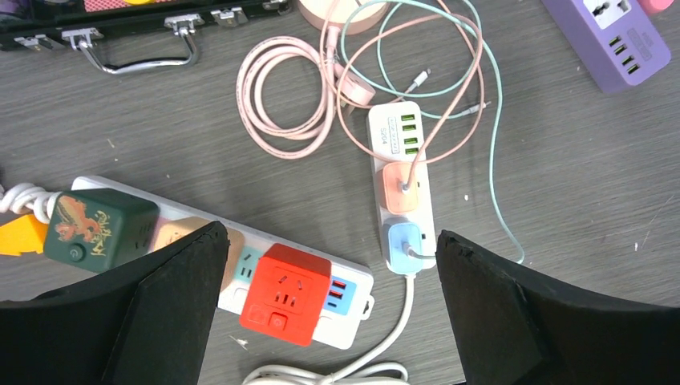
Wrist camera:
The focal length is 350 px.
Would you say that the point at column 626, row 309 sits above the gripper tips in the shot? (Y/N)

N

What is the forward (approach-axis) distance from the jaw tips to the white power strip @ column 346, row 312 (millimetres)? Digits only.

43

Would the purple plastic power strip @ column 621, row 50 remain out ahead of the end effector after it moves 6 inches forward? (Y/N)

Y

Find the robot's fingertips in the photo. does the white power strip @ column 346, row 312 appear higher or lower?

lower

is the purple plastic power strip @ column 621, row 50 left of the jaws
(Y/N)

N

